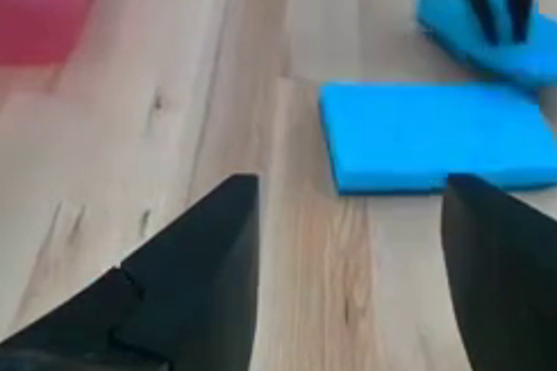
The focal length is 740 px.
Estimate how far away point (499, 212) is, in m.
0.09
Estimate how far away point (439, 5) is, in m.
0.42
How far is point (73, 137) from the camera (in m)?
0.34
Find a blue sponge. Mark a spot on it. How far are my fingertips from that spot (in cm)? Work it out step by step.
Where the fingertips would meet: at (357, 213), depth ≈ 11.0 cm
Blue sponge: at (412, 133), depth ≈ 34.0 cm
Forward = object depth - fingertip depth = 34.0 - 11.0 = 23.0 cm
Right of the fingertips ≈ 4.7 cm
Down from the fingertips ≈ 0.3 cm
Distance = √(forward² + right² + down²) = √(23.0² + 4.7² + 0.3²) = 23.5 cm
